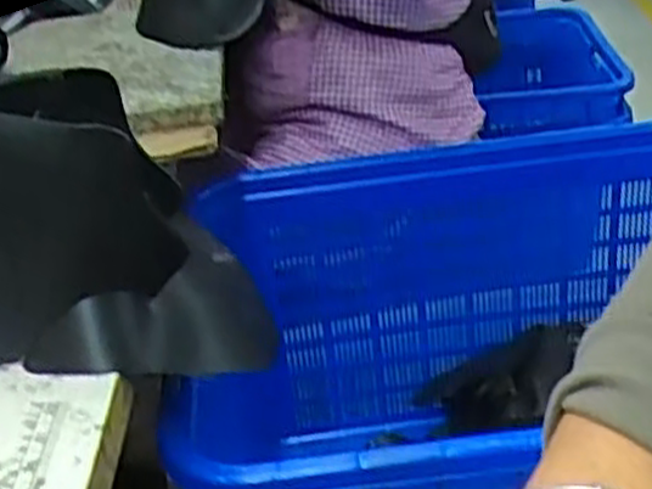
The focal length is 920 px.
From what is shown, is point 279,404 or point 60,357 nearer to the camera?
point 60,357

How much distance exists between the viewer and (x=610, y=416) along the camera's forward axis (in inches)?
11.20

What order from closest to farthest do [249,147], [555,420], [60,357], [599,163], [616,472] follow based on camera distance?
1. [616,472]
2. [555,420]
3. [60,357]
4. [599,163]
5. [249,147]

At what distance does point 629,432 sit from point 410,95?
3.194 ft

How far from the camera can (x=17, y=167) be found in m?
0.614

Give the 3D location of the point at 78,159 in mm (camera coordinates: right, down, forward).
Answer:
(-167, -57, 616)

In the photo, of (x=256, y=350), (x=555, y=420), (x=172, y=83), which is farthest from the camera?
(x=172, y=83)

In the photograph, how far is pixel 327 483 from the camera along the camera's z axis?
674 mm

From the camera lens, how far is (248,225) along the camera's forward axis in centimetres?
113.4

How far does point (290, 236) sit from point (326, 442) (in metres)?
0.295

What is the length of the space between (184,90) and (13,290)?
410mm

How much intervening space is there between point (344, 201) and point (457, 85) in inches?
10.77

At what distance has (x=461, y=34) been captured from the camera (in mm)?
1246

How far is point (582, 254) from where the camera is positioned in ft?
3.985

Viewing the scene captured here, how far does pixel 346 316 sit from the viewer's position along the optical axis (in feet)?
3.975

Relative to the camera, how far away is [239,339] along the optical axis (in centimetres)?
71.7

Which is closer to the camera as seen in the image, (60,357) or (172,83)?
(60,357)

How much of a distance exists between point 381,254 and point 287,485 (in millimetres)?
535

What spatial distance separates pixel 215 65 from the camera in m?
1.010

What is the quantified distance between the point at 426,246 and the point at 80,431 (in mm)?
675

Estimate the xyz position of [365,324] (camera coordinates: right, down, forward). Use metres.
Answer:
(0.052, 0.106, 1.215)

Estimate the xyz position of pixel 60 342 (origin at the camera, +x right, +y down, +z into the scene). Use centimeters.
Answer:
(-18.4, 6.8, 63.2)
